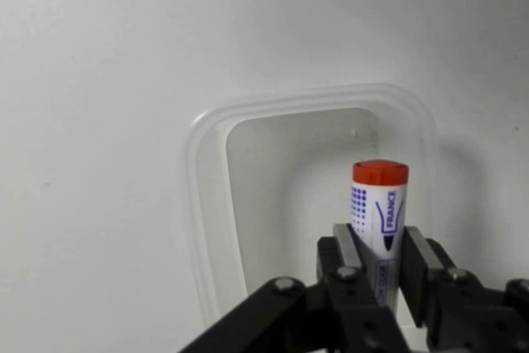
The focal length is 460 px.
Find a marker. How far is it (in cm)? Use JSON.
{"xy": [381, 175], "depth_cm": 15.7}
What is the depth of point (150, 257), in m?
0.26
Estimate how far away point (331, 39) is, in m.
0.23
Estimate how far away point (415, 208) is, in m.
0.26
